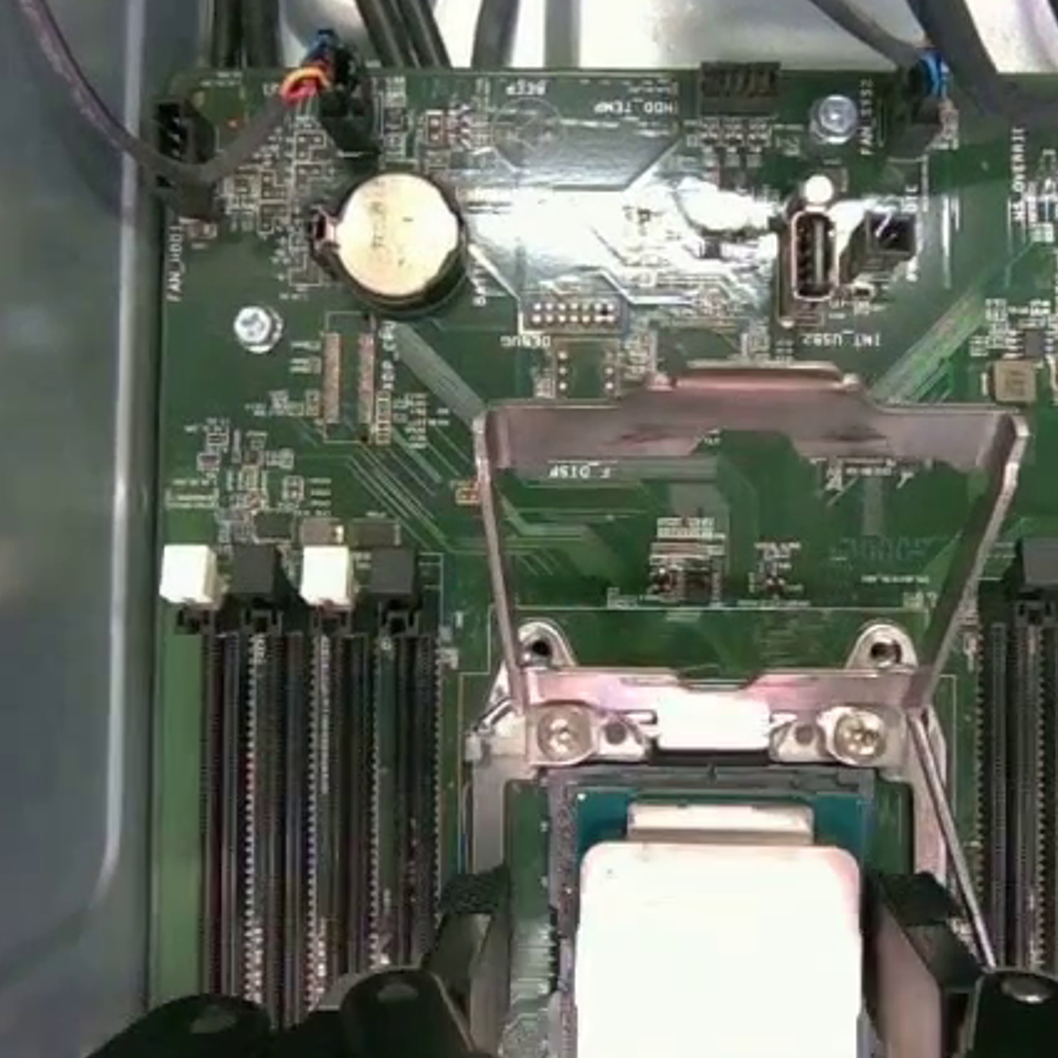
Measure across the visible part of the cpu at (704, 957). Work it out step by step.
Physical size ~ 4.2 cm
Edge pixels: (573, 957), (862, 957)
Apparent size = 862 - 573 = 289 px
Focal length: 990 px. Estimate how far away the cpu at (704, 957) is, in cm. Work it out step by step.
Distance from the camera = focal length * physical size / apparent size = 990 * 4.2 / 289 = 14.4 cm
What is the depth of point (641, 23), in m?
0.178
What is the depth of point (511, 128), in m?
0.164
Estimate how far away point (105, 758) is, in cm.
15.1
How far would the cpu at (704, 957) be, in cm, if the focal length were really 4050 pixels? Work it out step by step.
Distance from the camera = focal length * physical size / apparent size = 4050 * 4.2 / 289 = 58.9 cm
